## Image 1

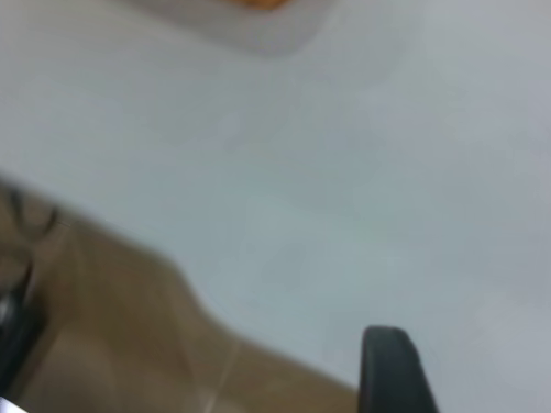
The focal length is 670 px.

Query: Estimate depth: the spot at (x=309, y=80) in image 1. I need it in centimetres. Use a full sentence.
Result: From the lens, the spot at (x=309, y=80) in image 1 is about 46.0 cm away.
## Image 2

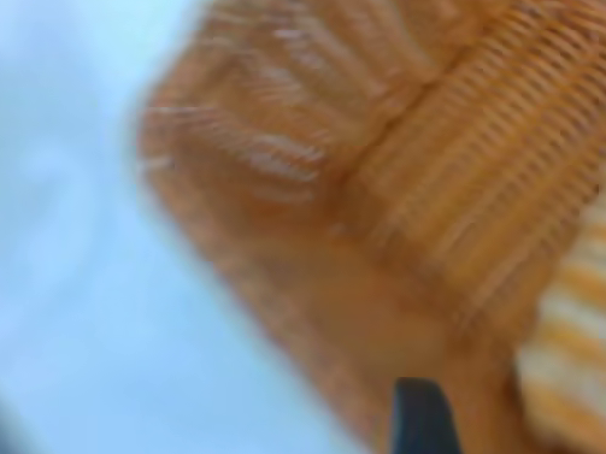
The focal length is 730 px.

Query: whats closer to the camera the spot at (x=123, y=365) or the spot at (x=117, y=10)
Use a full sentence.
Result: Weighing the spot at (x=123, y=365) against the spot at (x=117, y=10) for camera distance, the nearer is the spot at (x=123, y=365).
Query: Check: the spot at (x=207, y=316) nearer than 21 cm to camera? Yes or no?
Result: No.
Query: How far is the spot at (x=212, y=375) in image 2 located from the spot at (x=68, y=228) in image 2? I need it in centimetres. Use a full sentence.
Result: From the spot at (x=212, y=375) in image 2 to the spot at (x=68, y=228) in image 2 it is 11.3 cm.
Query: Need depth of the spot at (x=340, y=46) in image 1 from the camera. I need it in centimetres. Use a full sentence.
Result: From the lens, the spot at (x=340, y=46) in image 1 is about 46.8 cm away.
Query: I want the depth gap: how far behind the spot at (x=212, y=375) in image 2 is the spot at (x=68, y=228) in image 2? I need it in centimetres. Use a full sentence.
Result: The depth gap between the spot at (x=212, y=375) in image 2 and the farther spot at (x=68, y=228) in image 2 is 4.9 cm.
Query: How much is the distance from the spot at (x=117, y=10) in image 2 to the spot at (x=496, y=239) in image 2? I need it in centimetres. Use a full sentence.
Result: The 3D distance between the spot at (x=117, y=10) in image 2 and the spot at (x=496, y=239) in image 2 comes to 23.6 cm.
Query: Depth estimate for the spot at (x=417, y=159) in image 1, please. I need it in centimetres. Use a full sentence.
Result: The camera is separated from the spot at (x=417, y=159) in image 1 by 44.2 cm.
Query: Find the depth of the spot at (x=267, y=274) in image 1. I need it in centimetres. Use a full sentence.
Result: The range from the camera to the spot at (x=267, y=274) in image 1 is 41.6 cm.
